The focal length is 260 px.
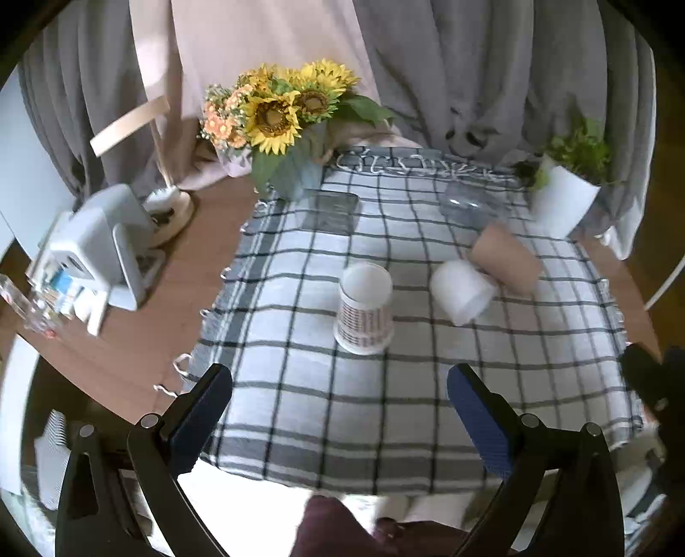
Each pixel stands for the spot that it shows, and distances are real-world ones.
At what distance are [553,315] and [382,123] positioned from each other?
49.3 cm

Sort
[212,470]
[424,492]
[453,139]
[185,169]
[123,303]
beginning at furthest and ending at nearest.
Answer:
[185,169], [453,139], [123,303], [212,470], [424,492]

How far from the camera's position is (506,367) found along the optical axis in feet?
0.882

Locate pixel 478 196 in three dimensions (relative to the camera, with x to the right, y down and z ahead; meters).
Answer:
(0.240, -0.163, 0.389)

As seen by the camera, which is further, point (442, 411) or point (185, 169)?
point (185, 169)

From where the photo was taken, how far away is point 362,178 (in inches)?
20.95

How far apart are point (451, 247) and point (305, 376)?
0.298 m

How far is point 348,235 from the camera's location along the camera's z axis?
0.419 m

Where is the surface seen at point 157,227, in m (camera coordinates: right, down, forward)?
(-0.375, -0.130, 0.436)

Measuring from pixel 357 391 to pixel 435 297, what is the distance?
0.148m

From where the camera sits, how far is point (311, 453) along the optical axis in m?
0.234

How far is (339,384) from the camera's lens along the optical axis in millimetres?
279

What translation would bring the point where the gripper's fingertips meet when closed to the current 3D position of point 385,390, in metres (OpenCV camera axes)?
(0.050, 0.074, 0.141)

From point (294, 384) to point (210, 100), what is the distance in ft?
1.340

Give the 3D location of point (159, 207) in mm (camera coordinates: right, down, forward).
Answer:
(-396, -183, 458)

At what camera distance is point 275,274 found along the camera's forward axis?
0.379m

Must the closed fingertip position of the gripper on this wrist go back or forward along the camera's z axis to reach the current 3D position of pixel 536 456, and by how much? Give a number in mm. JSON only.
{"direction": "back", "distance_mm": 84}

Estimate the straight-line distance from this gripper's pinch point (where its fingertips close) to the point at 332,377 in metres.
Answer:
0.167

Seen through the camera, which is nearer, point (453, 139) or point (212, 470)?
point (212, 470)

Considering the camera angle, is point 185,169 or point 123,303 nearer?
point 123,303

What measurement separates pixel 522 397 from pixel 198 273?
0.515 m

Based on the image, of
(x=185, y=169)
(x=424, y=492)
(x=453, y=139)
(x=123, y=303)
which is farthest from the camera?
(x=185, y=169)

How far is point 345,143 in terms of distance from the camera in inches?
20.79

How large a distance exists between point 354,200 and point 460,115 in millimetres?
323

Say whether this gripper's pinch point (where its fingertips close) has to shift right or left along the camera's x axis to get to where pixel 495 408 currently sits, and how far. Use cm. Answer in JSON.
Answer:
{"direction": "right", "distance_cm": 5.3}

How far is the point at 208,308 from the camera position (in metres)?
0.356

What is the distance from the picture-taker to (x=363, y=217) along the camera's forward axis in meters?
0.449
